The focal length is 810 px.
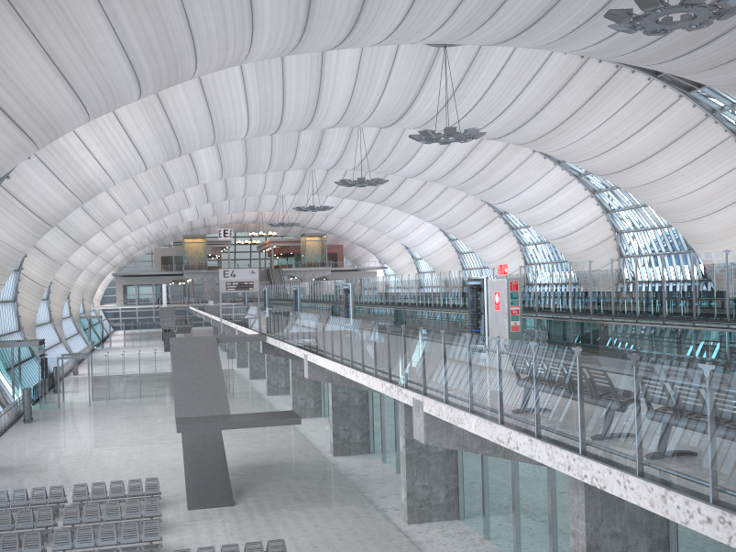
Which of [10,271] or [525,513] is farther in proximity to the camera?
[10,271]

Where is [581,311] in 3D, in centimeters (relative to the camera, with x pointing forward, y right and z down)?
(2022, 530, 88)

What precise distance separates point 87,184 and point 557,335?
32.9m

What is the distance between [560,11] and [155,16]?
50.6ft

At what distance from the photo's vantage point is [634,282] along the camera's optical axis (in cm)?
1797

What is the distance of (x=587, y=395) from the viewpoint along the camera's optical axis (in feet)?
25.7

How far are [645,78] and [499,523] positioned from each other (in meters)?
33.3

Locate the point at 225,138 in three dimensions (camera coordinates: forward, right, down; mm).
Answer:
(47692, -8388, -8085)

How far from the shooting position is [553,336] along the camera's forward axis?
60.6 ft

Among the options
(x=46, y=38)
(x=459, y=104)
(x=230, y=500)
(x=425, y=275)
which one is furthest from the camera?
(x=459, y=104)

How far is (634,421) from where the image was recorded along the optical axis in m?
7.07

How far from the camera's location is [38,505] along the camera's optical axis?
25.9 meters

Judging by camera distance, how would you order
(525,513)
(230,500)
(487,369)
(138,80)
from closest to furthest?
(487,369)
(525,513)
(230,500)
(138,80)

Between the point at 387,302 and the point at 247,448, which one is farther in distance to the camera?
the point at 387,302

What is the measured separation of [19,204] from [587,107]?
3226 cm

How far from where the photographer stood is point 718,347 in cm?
1308

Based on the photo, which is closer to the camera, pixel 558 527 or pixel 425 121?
pixel 558 527

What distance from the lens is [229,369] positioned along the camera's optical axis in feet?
167

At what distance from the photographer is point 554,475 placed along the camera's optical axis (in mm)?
17786

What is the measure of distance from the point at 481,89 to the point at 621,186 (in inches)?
621

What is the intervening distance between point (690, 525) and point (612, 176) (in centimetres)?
5179

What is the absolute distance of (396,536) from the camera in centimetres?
2164

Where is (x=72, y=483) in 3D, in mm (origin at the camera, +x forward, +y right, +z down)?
(28782, -10531, 7410)
